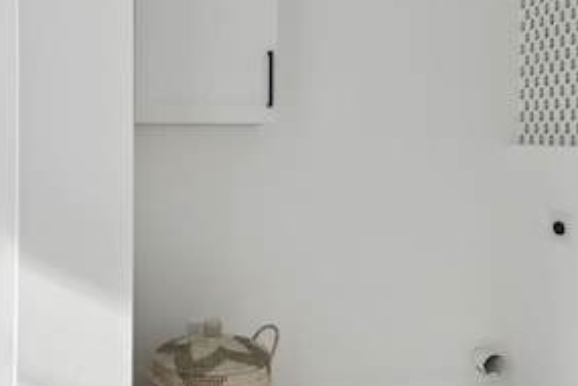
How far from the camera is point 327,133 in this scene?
2834mm

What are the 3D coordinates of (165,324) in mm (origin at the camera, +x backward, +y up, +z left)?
(-2670, -499, 485)

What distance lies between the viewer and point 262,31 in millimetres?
2437

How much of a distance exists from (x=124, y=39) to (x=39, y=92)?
0.25 m

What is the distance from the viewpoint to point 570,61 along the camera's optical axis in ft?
9.01

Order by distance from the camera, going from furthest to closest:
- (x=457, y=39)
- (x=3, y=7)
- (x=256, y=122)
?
(x=457, y=39) → (x=256, y=122) → (x=3, y=7)

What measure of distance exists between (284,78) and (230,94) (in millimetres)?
390

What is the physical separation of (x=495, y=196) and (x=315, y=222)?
0.85 meters

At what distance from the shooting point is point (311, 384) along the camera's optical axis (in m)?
2.92

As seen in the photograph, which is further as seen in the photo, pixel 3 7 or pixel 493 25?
pixel 493 25

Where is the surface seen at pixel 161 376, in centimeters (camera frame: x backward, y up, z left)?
(-229, -60, 43)

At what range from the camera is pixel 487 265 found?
3.14 m

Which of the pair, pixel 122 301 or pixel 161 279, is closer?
pixel 122 301

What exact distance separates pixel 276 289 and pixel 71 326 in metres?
1.19

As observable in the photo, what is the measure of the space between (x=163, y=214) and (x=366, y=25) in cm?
115

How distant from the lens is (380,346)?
3.01m

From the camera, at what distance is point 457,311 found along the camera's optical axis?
311 centimetres

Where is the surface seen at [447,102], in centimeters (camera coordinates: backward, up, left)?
(-300, 40, -68)

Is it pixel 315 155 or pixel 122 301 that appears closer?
pixel 122 301

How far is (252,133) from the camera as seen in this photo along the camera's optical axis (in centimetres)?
272

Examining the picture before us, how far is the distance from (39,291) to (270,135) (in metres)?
1.27

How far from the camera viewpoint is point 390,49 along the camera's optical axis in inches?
114

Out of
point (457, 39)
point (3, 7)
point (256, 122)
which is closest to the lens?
point (3, 7)
